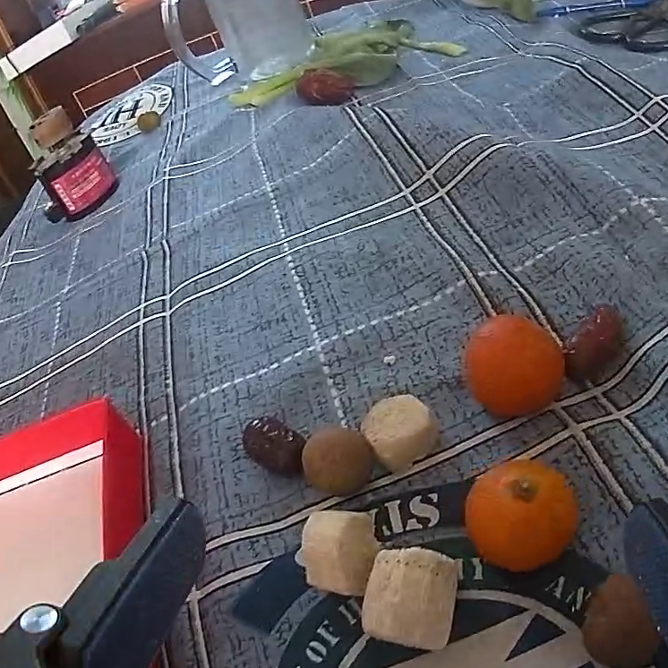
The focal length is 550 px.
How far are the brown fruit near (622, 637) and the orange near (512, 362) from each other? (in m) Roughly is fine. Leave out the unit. 0.09
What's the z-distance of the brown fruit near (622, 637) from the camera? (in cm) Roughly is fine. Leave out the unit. 11
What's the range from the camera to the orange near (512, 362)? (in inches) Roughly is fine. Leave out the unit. 7
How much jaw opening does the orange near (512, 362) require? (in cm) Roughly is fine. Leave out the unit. 3
